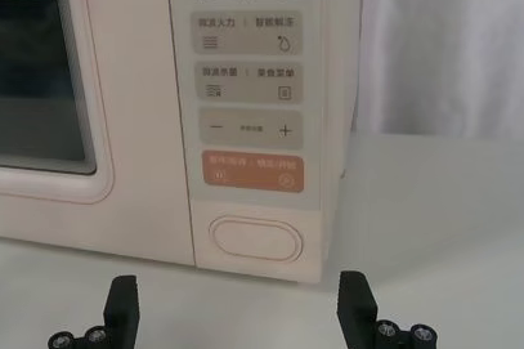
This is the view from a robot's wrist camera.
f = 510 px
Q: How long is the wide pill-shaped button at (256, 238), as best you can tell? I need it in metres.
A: 0.06 m
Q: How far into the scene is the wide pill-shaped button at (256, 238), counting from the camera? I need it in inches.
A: 12 in
